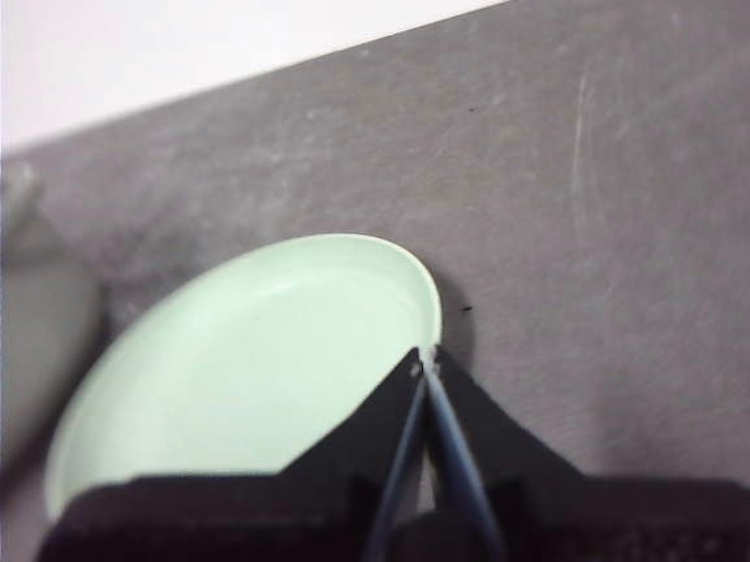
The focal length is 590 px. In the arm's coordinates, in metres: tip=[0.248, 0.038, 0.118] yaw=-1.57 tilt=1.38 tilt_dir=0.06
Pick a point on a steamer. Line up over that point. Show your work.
Steamer: pixel (33, 315)
Going straight down, the gripper lands: below the image
Error right in the image ≈ -0.229 m
Error up in the image ≈ 0.145 m
Image right, in the arm's axes = (cos(yaw), sin(yaw)) = (cos(-1.57), sin(-1.57)) = (0.001, -1.000)
Image up, in the arm's axes = (-sin(yaw), cos(yaw)) = (1.000, 0.001)
Move = error right × image right + error up × image up = -0.229 × (0.001, -1.000) + 0.145 × (1.000, 0.001) = (0.145, 0.229) m
New position = tip + move = (0.248, 0.038) + (0.145, 0.229) = (0.393, 0.267) m
Distance to move = √(0.145² + 0.229²) = 0.271 m
Lined up to begin with (within 0.02 m)? 0.271 ≥ 0.02, so no
